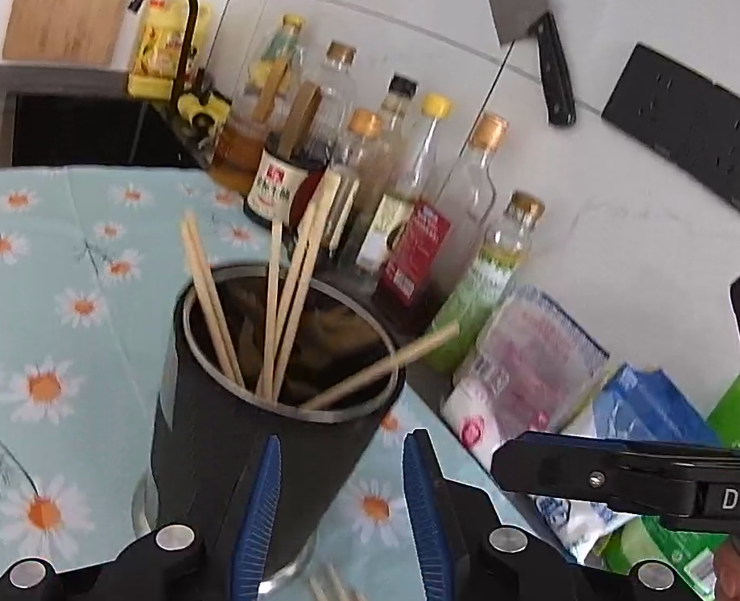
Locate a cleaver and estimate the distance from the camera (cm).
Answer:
[520, 2], 45.6 cm

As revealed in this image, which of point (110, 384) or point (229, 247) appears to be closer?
point (110, 384)

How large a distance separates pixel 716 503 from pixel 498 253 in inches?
14.74

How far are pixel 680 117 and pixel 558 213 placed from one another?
6.34 inches

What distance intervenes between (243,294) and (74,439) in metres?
0.172

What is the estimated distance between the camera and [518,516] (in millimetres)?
388

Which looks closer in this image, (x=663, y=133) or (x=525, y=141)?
(x=663, y=133)

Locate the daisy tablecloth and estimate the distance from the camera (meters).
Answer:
(21, 364), 0.311 meters

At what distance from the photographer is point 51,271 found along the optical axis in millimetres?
408

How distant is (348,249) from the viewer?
1.948 ft

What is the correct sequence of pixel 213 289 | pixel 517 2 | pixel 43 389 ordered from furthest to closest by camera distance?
pixel 517 2, pixel 43 389, pixel 213 289

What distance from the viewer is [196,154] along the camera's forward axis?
76.7cm

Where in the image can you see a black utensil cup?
(254, 428)

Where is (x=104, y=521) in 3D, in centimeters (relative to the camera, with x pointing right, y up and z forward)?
(-16.2, -13.5, 25.1)

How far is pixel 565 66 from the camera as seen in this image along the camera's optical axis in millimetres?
435

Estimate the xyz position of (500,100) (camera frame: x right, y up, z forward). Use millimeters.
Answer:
(146, 222, 507)

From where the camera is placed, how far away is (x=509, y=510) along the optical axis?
1.280ft

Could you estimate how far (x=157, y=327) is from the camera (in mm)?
412

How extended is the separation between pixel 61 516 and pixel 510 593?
284mm

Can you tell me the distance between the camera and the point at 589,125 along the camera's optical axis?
17.07 inches
